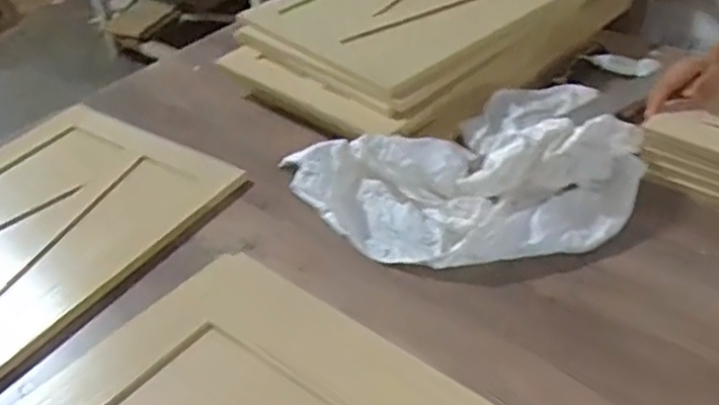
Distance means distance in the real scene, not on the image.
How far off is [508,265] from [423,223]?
0.12 m

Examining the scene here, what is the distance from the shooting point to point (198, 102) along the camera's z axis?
116.3 cm

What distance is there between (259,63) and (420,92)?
12.75 inches

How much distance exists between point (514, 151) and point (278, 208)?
33.3cm

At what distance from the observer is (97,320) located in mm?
823

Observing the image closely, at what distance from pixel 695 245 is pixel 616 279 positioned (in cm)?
12.1

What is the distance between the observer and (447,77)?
1.08 meters

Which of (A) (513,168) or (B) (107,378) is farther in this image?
(A) (513,168)

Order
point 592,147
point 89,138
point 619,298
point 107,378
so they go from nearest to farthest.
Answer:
point 107,378 → point 619,298 → point 592,147 → point 89,138

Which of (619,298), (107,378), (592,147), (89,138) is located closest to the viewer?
(107,378)

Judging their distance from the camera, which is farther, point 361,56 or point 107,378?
point 361,56

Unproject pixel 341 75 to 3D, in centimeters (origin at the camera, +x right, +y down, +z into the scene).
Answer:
(-2.9, -20.2, 109.1)

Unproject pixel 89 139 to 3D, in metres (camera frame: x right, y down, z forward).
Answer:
(-0.426, -0.099, 1.081)

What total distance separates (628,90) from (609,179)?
28.4cm

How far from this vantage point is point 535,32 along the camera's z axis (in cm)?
121.5

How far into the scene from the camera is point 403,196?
90.6 centimetres

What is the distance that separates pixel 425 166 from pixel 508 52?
386 mm

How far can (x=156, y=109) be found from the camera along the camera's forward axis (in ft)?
3.69

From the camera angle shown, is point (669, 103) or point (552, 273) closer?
point (552, 273)

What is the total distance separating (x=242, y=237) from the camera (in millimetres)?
936

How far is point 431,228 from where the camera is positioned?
88.6 cm

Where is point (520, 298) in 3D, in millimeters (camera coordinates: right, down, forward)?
(192, 115, 817)

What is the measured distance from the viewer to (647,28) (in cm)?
238.8
